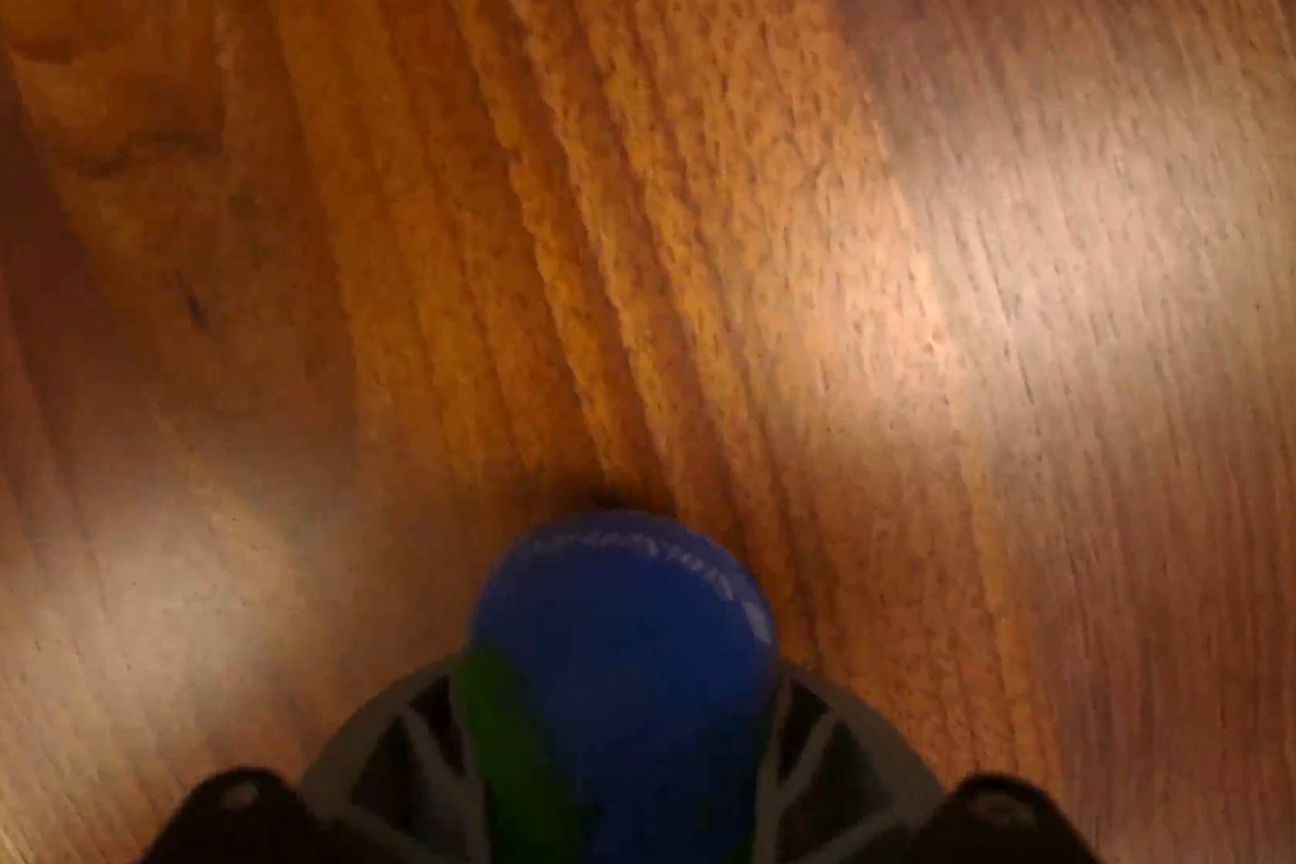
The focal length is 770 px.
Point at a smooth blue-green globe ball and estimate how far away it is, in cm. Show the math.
Location: (620, 648)
Edges: (473, 768), (771, 731)
Apparent span = √((771 - 473)² + (768 - 731)²) = 300 px
Real span ≈ 3.7 cm
Distance from the camera = focal length × real span / apparent span = 770 × 3.7 / 300 = 9.5 cm
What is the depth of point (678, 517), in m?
0.124
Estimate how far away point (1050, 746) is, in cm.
12.8
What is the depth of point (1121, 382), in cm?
11.2
